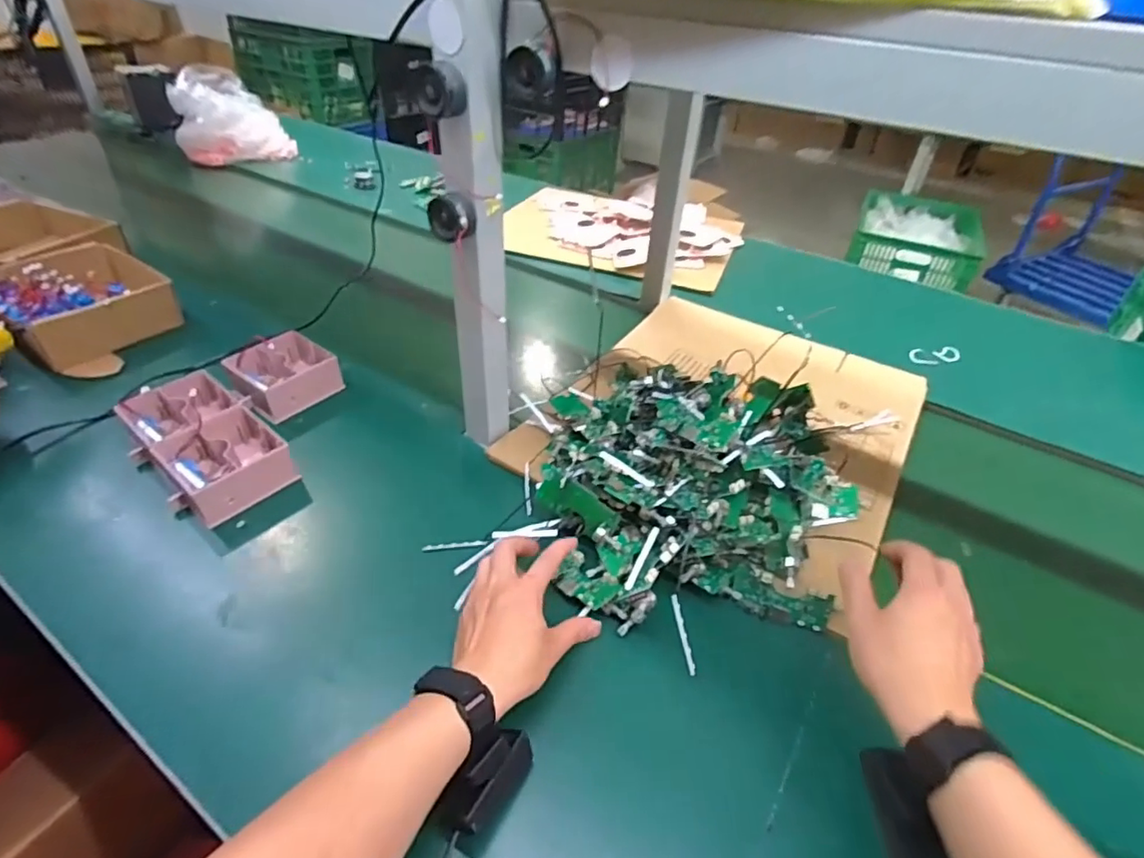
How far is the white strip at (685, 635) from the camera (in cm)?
49.0
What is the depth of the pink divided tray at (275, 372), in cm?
75.1
